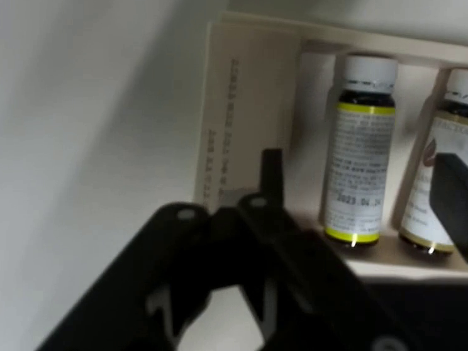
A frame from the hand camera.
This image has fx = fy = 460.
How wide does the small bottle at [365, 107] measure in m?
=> 0.024 meters.
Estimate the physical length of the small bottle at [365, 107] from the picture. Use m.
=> 0.080 meters.
